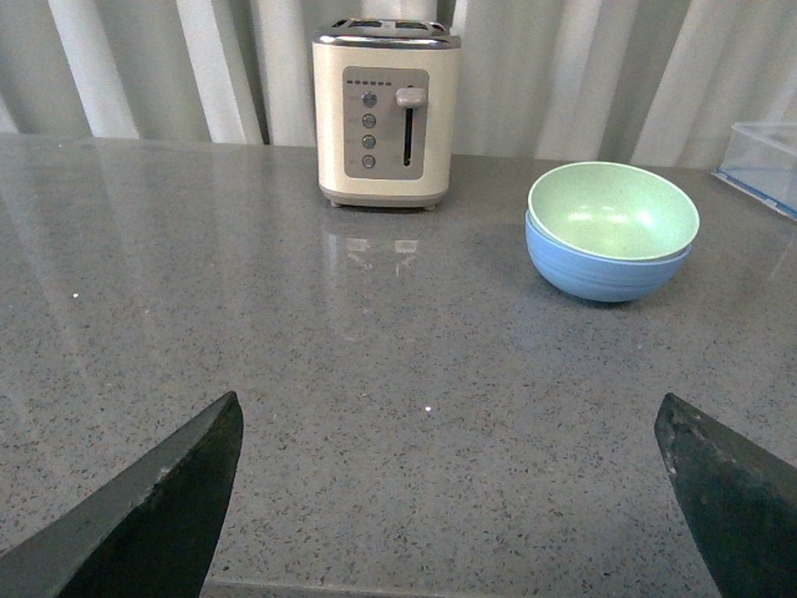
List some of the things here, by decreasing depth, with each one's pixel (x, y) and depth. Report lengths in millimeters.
1. white curtain: [665, 82]; 710 mm
2. clear plastic container: [760, 160]; 668 mm
3. cream toaster: [386, 90]; 491 mm
4. light green bowl: [603, 209]; 470 mm
5. blue bowl: [585, 275]; 397 mm

